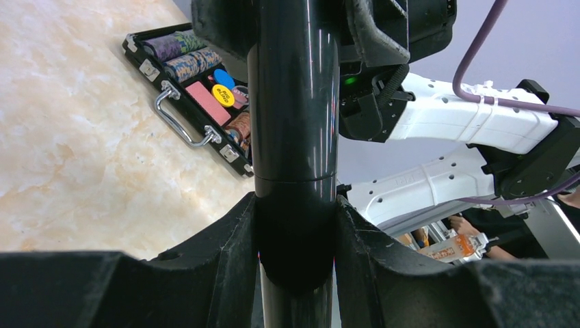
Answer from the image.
Q: Say the depth of pixel (60,234).
A: about 295 mm
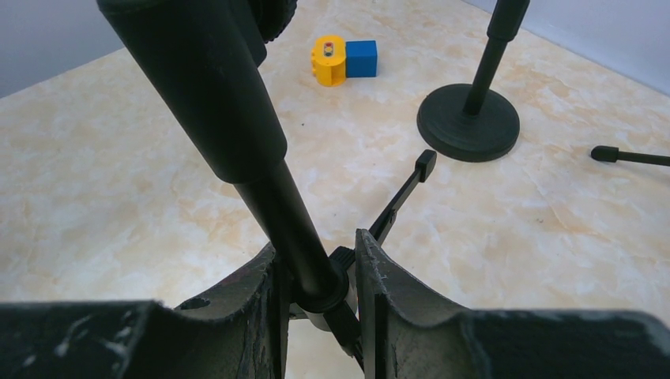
Q: Say the depth of pixel (50,272).
A: about 302 mm
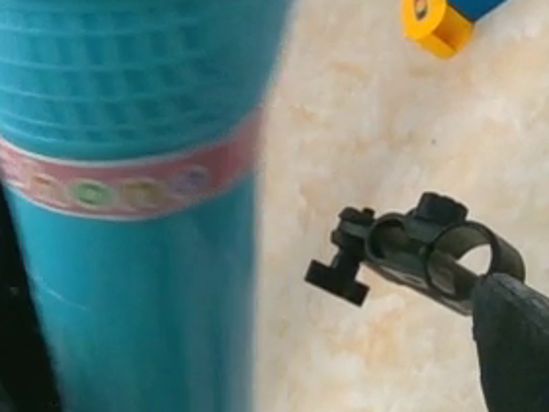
Q: Say the depth of pixel (440,379).
A: about 514 mm
